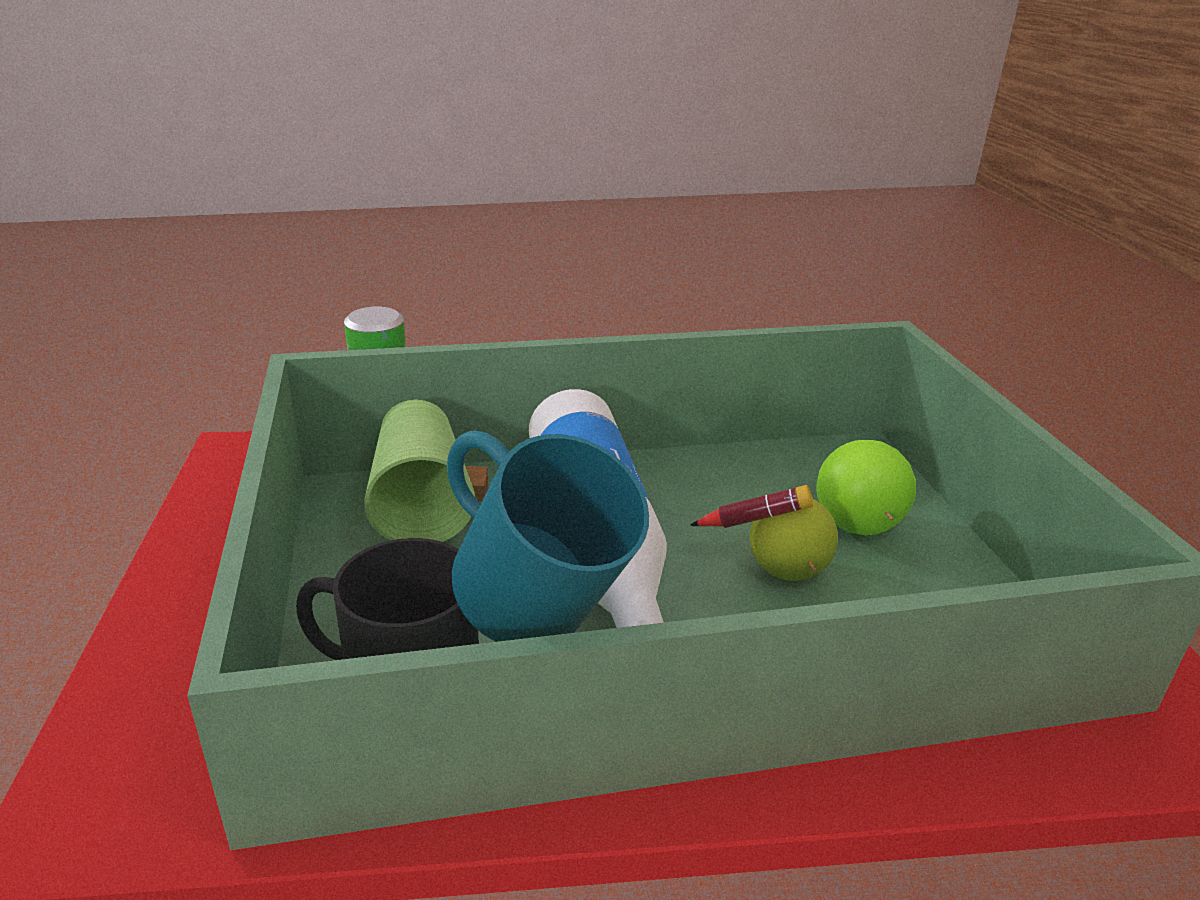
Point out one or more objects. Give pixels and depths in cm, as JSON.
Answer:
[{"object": "mug", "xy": [555, 516], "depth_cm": 57.3}, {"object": "marker", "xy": [758, 508], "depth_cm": 68.5}]

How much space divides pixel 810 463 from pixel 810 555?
0.209m

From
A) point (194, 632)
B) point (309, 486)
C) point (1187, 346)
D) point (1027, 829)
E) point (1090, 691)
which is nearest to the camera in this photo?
point (1027, 829)

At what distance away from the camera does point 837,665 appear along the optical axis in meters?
0.530

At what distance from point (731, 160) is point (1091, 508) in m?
3.880

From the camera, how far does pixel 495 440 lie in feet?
1.679

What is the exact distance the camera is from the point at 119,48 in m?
3.411

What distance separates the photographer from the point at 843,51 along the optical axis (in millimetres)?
4131

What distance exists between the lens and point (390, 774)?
1.643 feet

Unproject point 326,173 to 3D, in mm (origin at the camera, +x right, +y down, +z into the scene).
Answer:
(-1155, -1167, 3824)

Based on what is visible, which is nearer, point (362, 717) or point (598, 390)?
point (362, 717)

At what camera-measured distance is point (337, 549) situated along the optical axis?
0.738m

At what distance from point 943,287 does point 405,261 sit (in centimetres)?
199.0

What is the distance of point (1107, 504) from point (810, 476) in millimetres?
275

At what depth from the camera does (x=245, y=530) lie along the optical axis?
562mm

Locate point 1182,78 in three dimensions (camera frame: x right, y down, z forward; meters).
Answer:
(2.217, -1.414, 3.448)

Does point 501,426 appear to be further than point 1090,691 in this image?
Yes

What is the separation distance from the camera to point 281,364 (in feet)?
2.503
